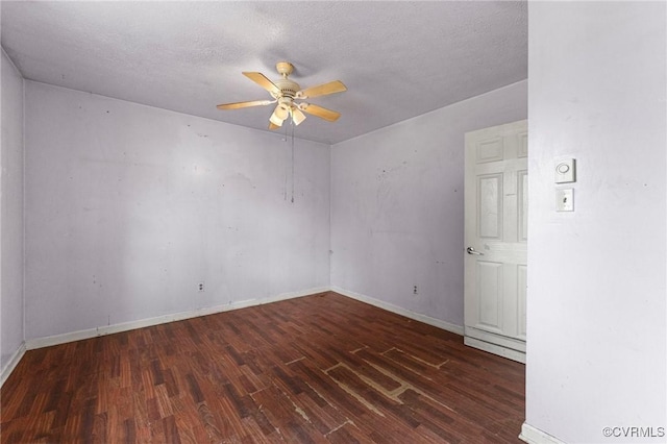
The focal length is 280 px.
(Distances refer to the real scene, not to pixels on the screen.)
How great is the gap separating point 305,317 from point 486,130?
3058 mm

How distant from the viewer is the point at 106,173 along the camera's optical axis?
322 cm

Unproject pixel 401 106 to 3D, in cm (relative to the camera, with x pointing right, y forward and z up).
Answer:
(84, 343, 141)

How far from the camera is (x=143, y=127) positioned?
3424mm

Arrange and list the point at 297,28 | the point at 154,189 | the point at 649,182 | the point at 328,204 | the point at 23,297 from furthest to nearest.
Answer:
the point at 328,204, the point at 154,189, the point at 23,297, the point at 297,28, the point at 649,182

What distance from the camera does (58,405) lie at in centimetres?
196

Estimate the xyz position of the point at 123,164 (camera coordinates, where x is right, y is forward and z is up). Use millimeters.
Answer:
(-2498, 3318, 688)

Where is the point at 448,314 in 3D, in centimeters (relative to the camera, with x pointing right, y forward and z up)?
(139, 338, -112)

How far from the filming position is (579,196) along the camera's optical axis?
57.7 inches

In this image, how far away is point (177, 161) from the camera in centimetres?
367

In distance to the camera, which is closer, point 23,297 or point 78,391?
point 78,391

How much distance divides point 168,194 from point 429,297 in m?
3.63

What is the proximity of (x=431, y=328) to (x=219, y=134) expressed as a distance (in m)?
3.84

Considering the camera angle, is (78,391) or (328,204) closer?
(78,391)

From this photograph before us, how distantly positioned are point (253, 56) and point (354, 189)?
8.98ft

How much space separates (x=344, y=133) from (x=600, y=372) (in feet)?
13.1

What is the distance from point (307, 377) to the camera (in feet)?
7.61

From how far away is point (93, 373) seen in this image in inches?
93.6

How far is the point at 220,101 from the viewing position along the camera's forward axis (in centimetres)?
328

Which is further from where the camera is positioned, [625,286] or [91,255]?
[91,255]

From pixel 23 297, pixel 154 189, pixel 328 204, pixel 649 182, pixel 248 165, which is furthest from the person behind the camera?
pixel 328 204

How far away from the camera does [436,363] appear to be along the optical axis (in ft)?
8.43

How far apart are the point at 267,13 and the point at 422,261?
313cm
